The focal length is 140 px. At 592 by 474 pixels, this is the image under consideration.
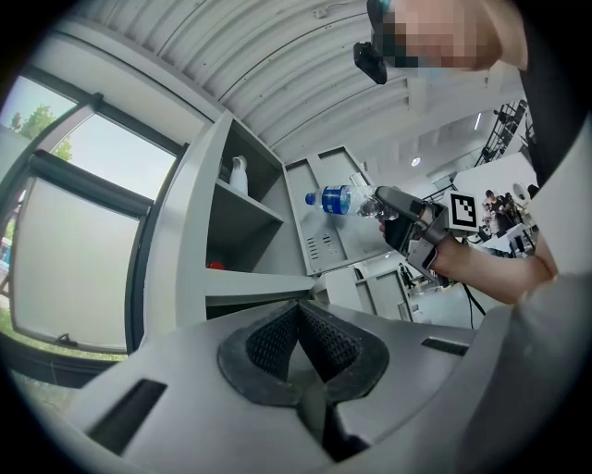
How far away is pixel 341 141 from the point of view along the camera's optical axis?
4.846 feet

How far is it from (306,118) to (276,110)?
0.33 meters

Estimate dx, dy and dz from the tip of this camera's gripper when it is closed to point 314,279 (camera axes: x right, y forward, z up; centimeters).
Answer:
(3.7, 22.4, -5.5)

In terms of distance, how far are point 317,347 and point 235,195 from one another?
0.32 meters

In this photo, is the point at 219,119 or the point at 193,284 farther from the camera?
the point at 219,119

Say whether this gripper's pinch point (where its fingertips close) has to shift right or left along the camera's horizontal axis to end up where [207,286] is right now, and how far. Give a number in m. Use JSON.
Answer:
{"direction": "left", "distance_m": 0.095}

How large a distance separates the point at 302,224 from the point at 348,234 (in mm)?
135

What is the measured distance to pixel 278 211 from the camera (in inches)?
18.79

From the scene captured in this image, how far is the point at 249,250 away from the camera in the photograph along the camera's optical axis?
19.93 inches

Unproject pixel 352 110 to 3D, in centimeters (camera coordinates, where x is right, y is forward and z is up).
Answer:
(61.8, 115.3, 135.7)

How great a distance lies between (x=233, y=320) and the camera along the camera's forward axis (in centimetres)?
7.3

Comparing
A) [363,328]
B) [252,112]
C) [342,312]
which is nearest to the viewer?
[363,328]

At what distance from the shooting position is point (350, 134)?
1408mm

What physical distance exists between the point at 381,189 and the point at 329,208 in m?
0.12

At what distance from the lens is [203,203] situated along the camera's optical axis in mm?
153

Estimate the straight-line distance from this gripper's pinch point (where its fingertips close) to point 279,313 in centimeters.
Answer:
3.1

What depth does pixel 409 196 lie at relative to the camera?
0.616 ft

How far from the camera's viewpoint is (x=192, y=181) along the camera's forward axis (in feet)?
0.52

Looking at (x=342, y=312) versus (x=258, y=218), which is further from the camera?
(x=258, y=218)

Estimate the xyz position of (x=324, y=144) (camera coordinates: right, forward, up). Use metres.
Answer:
(0.345, 1.517, 1.110)

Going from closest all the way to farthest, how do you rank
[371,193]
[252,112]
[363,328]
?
1. [363,328]
2. [371,193]
3. [252,112]

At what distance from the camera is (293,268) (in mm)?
380

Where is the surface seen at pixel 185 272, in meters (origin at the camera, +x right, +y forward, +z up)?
(-0.102, 0.107, -0.034)

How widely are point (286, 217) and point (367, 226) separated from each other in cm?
24.8

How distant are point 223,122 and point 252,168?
0.740ft

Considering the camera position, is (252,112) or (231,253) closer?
(231,253)

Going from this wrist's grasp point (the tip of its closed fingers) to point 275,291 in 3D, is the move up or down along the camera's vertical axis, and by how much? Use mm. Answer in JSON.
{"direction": "down", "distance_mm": 31}
